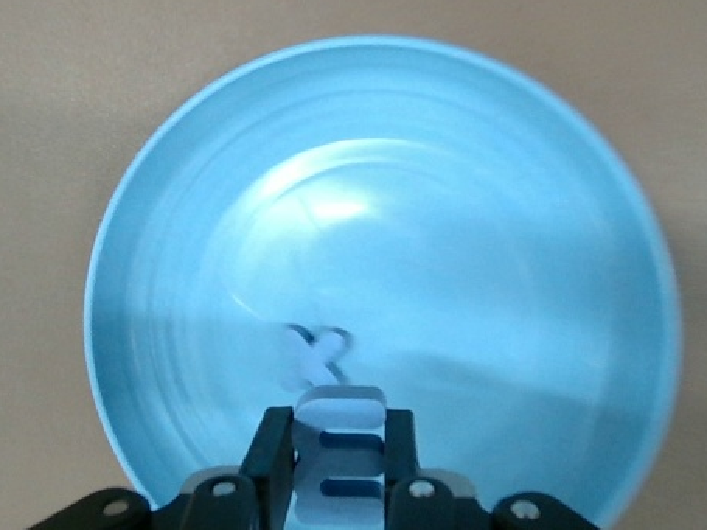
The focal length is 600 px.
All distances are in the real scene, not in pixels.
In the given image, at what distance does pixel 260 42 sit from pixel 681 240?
0.551ft

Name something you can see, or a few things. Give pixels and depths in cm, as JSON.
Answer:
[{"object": "pale blue letter", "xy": [341, 456], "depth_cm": 14.9}]

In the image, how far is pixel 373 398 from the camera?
15.1 cm

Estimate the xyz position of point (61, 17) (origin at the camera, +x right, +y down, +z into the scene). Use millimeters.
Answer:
(-112, -95, 230)

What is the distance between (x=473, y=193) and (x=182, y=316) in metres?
0.115

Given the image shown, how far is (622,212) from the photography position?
19.0cm

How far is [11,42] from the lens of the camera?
0.767 ft

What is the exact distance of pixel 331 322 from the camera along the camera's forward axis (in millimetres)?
223

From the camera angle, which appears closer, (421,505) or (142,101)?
(421,505)

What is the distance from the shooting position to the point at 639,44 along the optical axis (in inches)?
7.96

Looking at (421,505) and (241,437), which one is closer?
(421,505)

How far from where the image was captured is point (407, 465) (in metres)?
0.132

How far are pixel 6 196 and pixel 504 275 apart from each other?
19.6 centimetres

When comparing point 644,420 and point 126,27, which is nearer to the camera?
point 644,420

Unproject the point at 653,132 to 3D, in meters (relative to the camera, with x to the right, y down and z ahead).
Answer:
(0.105, -0.046, 0.205)

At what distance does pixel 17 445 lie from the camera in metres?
0.254

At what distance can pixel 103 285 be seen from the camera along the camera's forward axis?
21.6 centimetres

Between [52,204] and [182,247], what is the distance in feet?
0.203
